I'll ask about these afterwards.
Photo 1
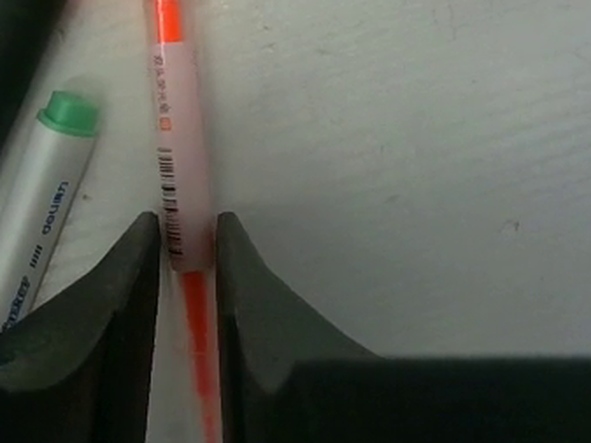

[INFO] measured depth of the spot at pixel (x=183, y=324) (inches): 6.1
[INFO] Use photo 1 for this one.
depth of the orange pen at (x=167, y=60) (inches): 5.2
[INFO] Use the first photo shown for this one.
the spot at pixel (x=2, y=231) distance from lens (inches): 5.5
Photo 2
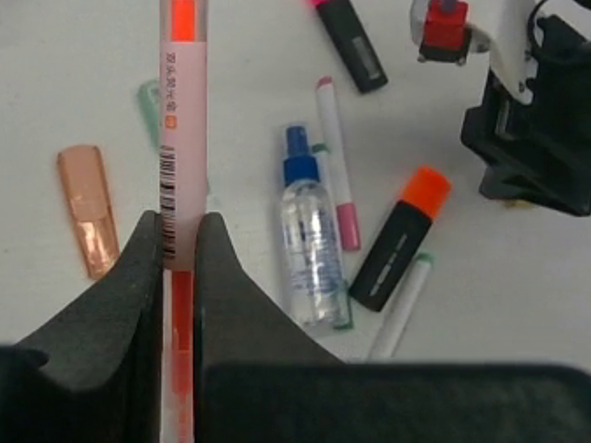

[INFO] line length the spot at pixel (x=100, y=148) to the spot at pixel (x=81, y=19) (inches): 3.7
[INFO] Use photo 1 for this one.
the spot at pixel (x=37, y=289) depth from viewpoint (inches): 5.8
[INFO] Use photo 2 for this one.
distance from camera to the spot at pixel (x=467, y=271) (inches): 19.0
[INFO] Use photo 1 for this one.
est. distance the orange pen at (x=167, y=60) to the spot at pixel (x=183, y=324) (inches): 2.3
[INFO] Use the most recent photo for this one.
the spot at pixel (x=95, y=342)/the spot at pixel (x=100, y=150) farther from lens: spot at pixel (x=100, y=150)
